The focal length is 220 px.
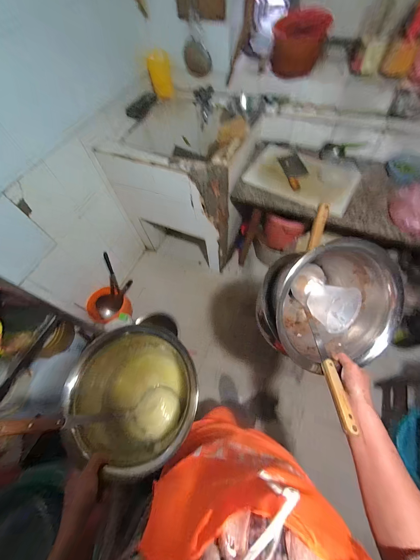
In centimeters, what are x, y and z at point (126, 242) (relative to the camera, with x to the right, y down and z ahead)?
(-53.4, -24.1, 143.5)

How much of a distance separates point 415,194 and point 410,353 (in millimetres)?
876

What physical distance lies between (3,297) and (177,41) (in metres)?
1.372

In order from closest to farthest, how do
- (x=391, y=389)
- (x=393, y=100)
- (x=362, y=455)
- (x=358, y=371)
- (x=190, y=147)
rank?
(x=362, y=455) → (x=358, y=371) → (x=393, y=100) → (x=391, y=389) → (x=190, y=147)

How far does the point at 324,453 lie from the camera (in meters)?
1.005

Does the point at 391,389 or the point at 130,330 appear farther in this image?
the point at 391,389

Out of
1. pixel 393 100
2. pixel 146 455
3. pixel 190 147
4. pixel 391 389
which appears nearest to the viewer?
pixel 146 455

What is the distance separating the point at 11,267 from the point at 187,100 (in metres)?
1.250

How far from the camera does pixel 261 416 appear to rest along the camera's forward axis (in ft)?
3.914

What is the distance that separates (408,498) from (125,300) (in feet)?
4.388

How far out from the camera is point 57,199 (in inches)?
39.71

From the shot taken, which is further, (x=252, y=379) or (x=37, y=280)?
(x=252, y=379)

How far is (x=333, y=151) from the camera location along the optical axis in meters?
1.108

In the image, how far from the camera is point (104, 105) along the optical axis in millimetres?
1090

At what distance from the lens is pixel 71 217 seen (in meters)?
1.104

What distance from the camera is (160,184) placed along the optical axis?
1.339 m

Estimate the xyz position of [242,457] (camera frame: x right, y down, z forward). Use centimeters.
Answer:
(5.4, 29.9, 37.7)

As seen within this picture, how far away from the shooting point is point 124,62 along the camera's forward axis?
3.461 ft

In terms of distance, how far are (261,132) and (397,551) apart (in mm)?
1359

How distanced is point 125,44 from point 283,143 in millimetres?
862

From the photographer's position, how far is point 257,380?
128.0cm

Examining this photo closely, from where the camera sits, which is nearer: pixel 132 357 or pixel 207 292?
pixel 132 357

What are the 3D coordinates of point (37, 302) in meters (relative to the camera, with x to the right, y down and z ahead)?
(-0.615, 0.081, 0.800)
